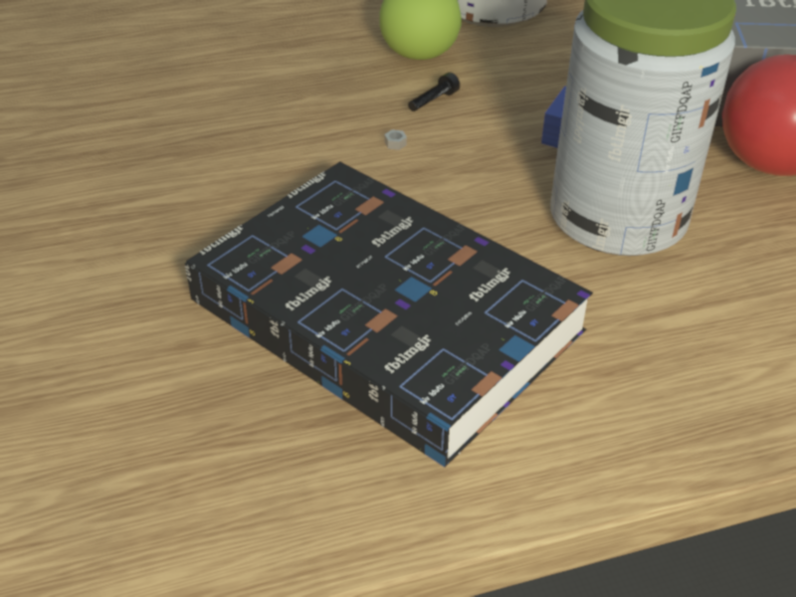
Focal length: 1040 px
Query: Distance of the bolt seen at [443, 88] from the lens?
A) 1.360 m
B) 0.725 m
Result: B) 0.725 m
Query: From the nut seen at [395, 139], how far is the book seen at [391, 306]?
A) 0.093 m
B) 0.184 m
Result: B) 0.184 m
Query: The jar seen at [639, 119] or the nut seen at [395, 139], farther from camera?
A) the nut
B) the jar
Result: A) the nut
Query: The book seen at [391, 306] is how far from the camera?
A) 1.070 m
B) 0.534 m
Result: B) 0.534 m
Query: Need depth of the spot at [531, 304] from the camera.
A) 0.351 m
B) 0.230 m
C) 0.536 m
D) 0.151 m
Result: C) 0.536 m
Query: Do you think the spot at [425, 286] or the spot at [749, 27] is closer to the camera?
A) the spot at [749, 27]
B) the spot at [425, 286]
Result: B) the spot at [425, 286]
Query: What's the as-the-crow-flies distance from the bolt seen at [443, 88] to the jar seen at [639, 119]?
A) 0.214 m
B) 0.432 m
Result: A) 0.214 m
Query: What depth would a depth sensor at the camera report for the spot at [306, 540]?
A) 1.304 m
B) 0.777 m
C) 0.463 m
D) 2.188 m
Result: C) 0.463 m
